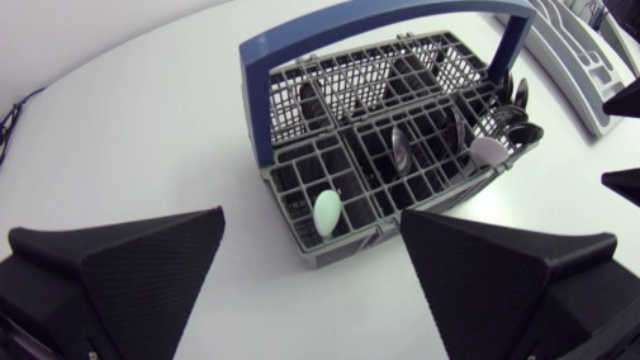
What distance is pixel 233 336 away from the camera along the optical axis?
0.805ft

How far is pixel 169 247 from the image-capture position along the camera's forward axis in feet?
0.226

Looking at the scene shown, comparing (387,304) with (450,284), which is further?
(387,304)

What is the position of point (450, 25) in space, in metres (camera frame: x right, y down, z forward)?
(0.241, -0.271, 0.426)

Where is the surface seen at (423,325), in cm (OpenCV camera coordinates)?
(10.3, 14.7, 24.8)

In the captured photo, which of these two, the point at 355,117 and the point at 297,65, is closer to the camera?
the point at 355,117

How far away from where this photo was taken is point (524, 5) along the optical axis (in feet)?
0.418

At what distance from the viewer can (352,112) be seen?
201mm

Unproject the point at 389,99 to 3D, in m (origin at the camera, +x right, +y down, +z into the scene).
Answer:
(0.053, -0.059, 0.205)

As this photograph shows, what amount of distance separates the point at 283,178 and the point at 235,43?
32.4 centimetres

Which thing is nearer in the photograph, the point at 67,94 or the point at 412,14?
the point at 412,14

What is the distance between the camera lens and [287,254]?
11.02 inches

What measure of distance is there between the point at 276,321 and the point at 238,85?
0.980ft

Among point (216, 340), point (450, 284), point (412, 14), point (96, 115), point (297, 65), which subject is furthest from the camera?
point (96, 115)

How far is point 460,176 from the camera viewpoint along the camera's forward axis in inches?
7.27

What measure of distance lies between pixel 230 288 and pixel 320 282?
0.294 ft

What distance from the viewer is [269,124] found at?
148 mm

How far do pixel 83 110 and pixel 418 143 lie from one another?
1.681ft

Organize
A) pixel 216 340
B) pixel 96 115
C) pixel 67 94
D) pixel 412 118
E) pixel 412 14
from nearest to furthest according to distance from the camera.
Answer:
pixel 412 14
pixel 412 118
pixel 216 340
pixel 96 115
pixel 67 94

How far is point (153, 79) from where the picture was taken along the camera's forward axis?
379 mm

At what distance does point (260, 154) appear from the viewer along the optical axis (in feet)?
0.554

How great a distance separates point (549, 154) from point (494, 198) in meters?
0.139

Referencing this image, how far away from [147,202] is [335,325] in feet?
0.820
